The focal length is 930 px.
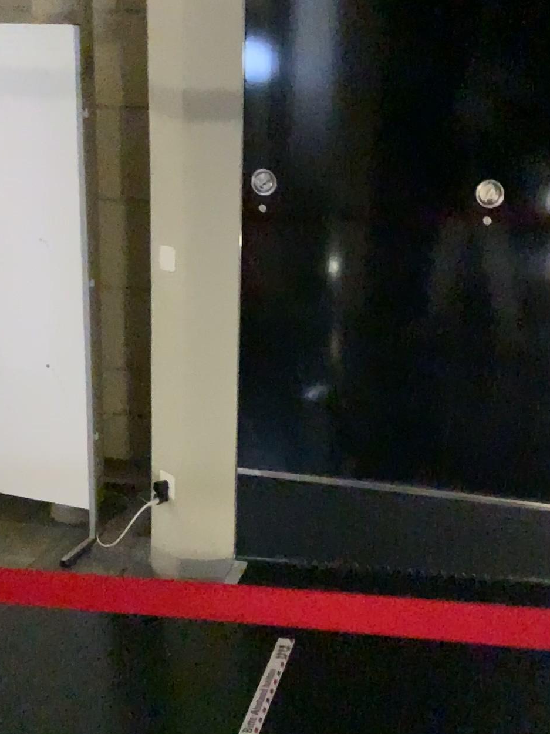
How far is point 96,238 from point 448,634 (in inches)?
110

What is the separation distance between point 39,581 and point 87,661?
63.5 inches

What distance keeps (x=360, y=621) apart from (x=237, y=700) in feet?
4.99

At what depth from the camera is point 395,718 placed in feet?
7.96

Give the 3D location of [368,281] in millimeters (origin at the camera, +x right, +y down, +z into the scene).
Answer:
(294, -265, 2904)

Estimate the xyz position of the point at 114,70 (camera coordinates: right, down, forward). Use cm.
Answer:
(-59, -109, 340)

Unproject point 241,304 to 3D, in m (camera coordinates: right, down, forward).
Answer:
(-0.11, -0.21, 3.04)

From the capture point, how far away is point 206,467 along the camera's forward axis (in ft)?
10.6

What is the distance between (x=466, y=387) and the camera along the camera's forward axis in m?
2.91

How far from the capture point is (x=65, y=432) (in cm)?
368

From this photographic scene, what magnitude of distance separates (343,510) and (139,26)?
1771 millimetres

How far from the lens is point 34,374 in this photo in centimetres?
362

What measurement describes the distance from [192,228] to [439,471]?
1114 mm

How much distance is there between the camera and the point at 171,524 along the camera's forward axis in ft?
11.2

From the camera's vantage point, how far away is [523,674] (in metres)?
2.59

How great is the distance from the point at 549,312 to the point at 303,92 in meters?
0.99

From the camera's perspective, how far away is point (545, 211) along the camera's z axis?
2.72 m

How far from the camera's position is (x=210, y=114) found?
9.51 feet
